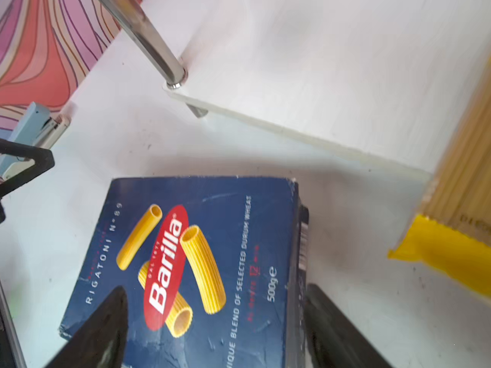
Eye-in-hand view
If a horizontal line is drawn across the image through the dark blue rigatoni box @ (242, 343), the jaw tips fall above it.
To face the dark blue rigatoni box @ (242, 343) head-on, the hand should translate 2.1 cm right and 8.2 cm down.
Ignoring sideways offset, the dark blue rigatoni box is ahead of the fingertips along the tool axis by 3.0 cm.
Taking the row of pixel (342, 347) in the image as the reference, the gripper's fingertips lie above it.
